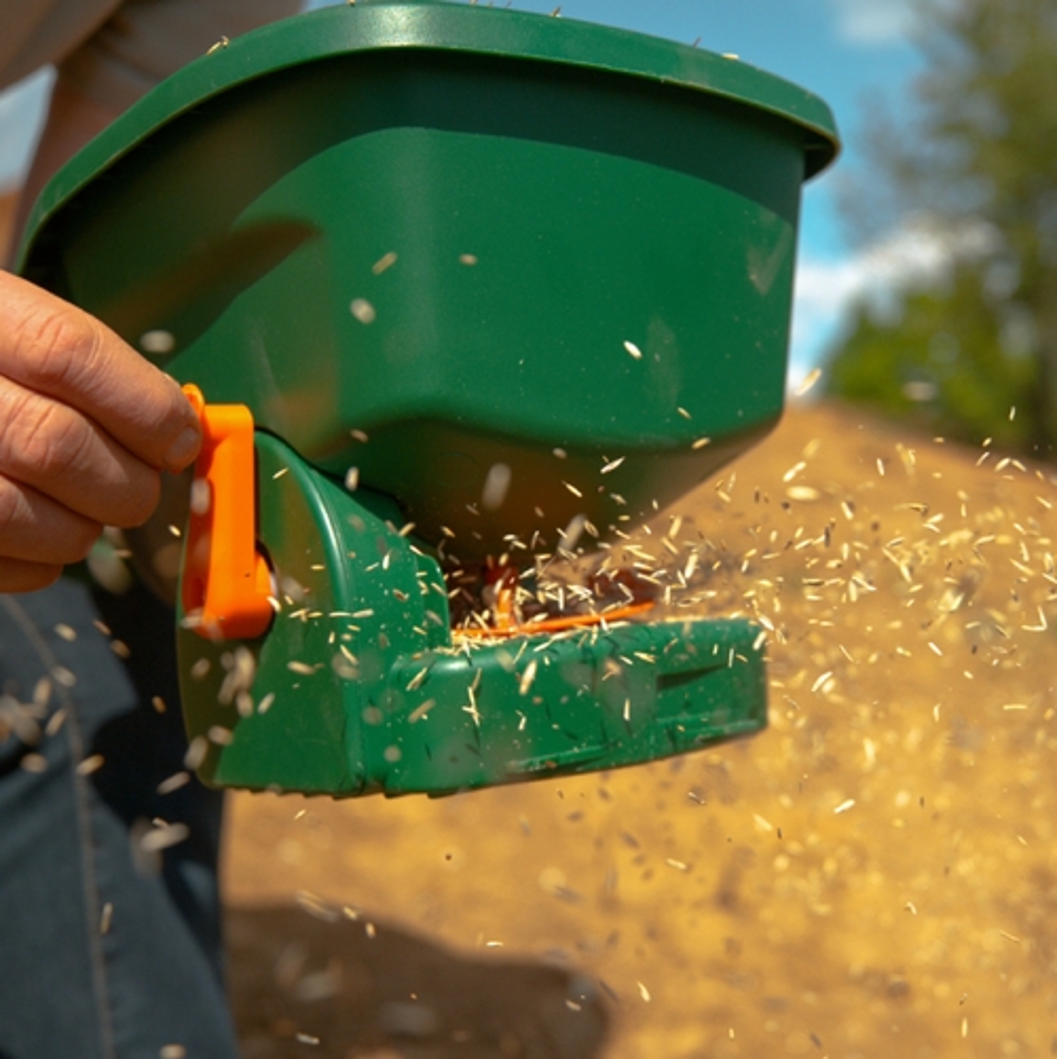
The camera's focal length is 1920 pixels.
Actual length of the orange plastic part at (225, 529), please. (Unit: cm) Tell me briefly.
7 cm.
